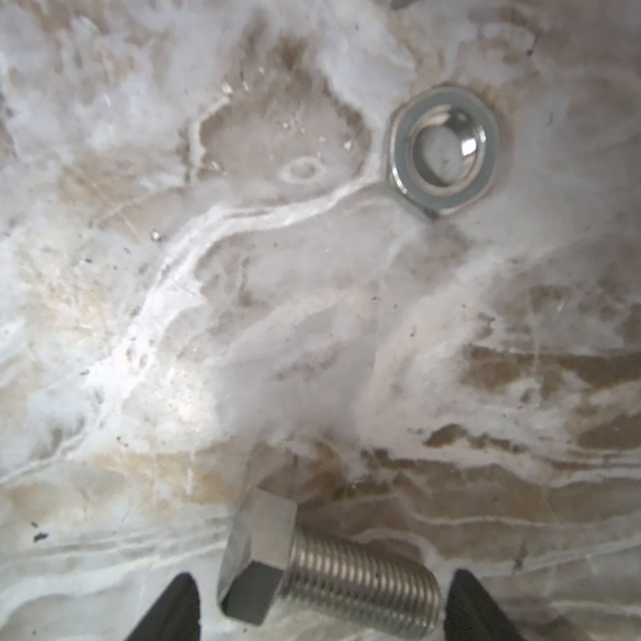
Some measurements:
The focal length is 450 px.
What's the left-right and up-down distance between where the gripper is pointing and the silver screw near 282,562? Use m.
Adjust 0.009 m left and 0.011 m up.
